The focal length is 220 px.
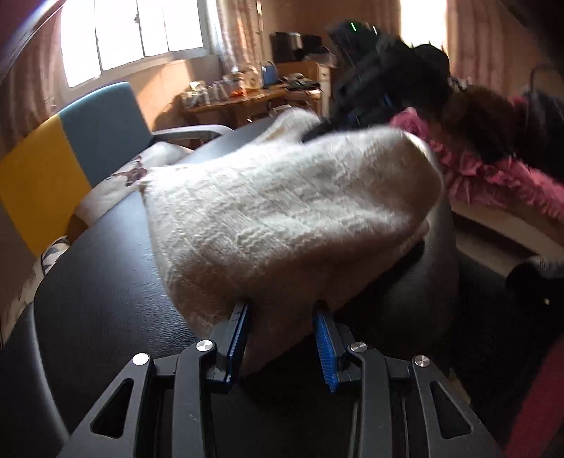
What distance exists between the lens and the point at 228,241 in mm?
118

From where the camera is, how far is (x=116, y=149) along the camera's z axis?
25.40 inches

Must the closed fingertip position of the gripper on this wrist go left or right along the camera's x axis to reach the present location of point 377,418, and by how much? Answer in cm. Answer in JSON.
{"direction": "right", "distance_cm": 3.0}

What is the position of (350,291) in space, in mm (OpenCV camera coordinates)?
(48, 31, 144)

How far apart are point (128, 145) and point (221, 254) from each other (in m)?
0.96

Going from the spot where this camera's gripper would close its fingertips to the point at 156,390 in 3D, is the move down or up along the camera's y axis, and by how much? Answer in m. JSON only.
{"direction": "down", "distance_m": 0.019}

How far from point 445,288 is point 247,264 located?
18.1 cm

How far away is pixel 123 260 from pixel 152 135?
0.86 metres

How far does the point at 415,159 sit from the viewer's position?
0.403ft

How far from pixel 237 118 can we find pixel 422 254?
1143 mm

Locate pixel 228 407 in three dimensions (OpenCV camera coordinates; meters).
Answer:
(-0.037, 0.112, 0.118)

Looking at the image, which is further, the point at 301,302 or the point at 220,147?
the point at 220,147

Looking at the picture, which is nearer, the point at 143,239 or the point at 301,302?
the point at 301,302

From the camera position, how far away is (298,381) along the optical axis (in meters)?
0.13

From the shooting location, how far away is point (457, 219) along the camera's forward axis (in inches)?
41.69

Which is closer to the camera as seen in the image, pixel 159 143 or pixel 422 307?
pixel 422 307

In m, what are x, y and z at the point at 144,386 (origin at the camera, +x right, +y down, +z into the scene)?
(-0.046, 0.047, 0.050)

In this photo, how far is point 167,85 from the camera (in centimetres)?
93.3

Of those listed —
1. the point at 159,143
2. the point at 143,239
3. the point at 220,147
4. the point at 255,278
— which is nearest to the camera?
the point at 255,278

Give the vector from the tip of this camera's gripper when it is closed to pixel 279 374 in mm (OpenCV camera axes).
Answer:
(-2, 55, 3)

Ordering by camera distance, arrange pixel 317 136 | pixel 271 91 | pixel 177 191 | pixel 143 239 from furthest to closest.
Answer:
pixel 271 91, pixel 143 239, pixel 317 136, pixel 177 191

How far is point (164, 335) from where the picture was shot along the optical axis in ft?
0.52

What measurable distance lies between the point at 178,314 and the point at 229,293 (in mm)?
93

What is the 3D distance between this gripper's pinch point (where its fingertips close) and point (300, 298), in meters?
0.01

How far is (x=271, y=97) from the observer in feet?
3.50

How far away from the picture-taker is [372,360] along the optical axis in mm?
70

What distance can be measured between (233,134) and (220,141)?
51 millimetres
